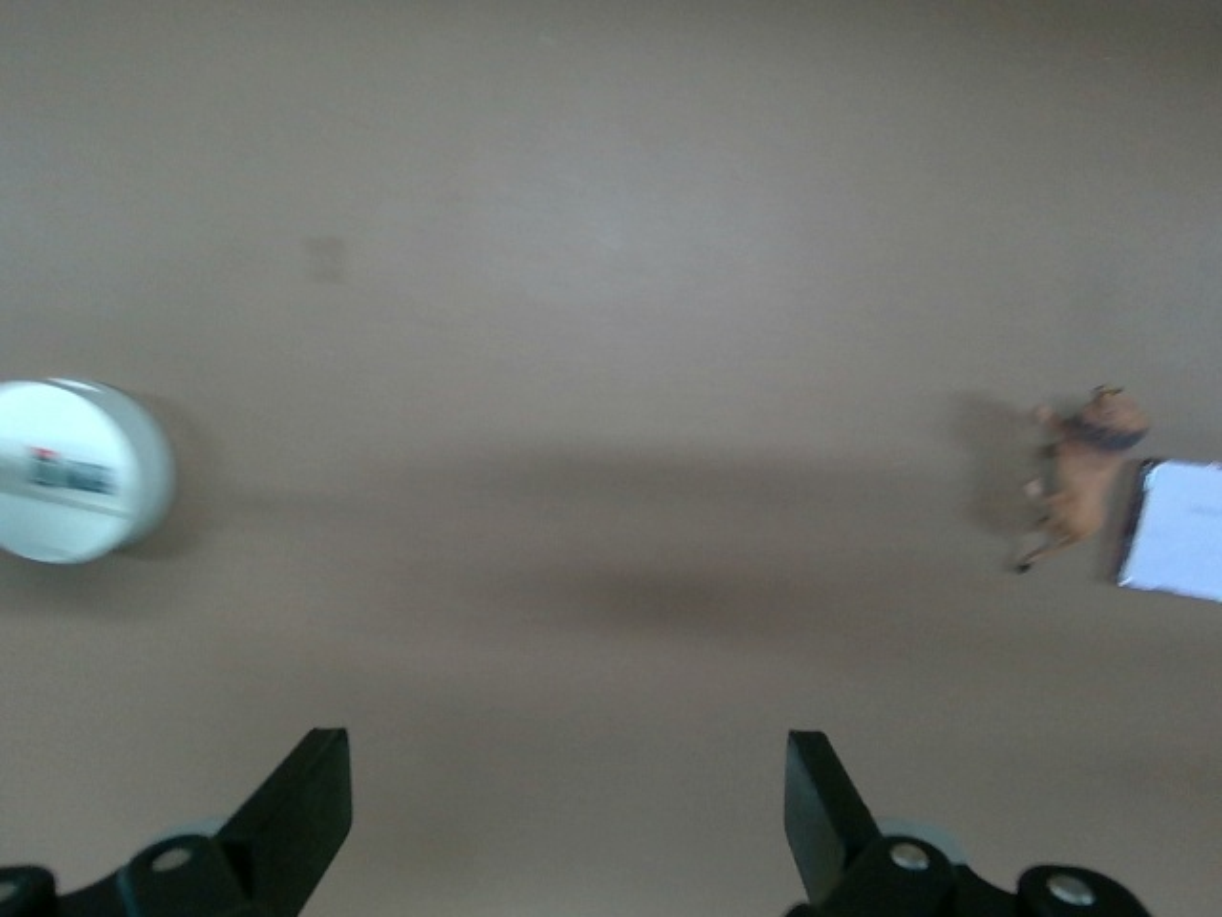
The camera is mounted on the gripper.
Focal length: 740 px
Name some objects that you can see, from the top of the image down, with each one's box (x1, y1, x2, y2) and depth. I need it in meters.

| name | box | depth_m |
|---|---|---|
| white round container | [0, 378, 174, 564] | 0.475 |
| brown dog figurine | [1016, 386, 1149, 573] | 0.436 |
| white rectangular box | [1117, 460, 1222, 602] | 0.474 |

